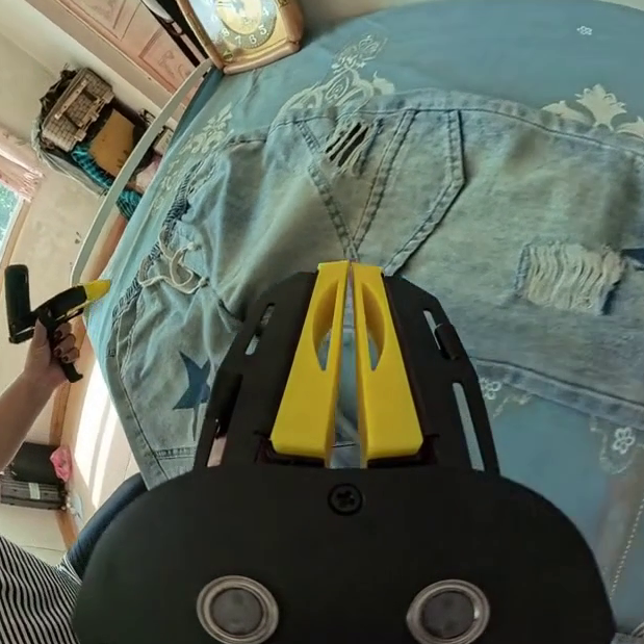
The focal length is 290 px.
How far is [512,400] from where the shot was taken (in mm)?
156

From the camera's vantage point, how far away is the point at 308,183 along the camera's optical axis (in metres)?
0.232

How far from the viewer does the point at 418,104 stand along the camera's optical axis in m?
0.217

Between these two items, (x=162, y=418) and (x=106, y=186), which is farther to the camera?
(x=106, y=186)

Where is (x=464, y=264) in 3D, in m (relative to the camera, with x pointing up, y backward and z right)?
(0.039, -0.190, 0.102)

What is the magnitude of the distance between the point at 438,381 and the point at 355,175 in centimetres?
21.0

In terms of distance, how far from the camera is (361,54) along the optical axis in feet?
1.004

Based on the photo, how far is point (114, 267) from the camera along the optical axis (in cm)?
57.9

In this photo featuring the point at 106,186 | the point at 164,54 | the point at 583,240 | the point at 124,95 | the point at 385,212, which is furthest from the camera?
the point at 106,186

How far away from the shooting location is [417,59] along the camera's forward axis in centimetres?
24.9

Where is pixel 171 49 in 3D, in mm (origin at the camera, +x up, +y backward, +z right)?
(1040, -742, -648)

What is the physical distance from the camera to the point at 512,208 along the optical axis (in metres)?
0.174

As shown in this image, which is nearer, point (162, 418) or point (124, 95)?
point (162, 418)

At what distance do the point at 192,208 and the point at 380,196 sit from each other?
0.298 meters

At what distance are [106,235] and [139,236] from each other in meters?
2.003

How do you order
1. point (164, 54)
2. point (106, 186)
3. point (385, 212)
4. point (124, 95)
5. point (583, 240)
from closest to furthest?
1. point (583, 240)
2. point (385, 212)
3. point (164, 54)
4. point (124, 95)
5. point (106, 186)

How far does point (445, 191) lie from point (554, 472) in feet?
0.707

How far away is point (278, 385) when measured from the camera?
2.98 inches

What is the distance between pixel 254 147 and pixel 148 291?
0.266 metres

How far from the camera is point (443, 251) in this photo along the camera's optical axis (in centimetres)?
20.1

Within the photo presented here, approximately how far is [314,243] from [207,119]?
555 millimetres

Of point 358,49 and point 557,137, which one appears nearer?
point 557,137

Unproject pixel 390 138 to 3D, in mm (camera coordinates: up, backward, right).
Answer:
(165, -225, 61)
